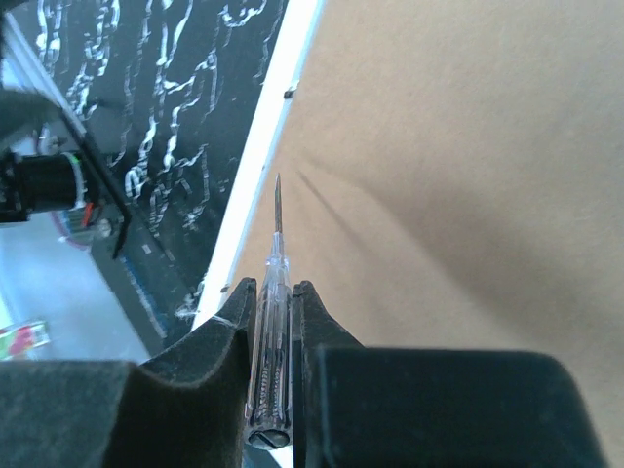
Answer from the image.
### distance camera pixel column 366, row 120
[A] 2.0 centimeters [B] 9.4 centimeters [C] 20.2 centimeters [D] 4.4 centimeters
C

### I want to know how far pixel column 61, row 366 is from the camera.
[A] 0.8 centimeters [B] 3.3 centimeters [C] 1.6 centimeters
B

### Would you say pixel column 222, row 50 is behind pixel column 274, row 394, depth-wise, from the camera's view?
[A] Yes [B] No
A

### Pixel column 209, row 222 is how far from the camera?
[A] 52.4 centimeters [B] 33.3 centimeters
B

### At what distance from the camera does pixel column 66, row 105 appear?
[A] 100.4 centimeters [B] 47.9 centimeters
B

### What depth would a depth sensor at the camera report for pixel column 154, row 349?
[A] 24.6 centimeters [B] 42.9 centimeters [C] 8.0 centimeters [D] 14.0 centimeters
B

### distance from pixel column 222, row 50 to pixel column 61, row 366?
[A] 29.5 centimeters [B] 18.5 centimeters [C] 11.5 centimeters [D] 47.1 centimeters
A

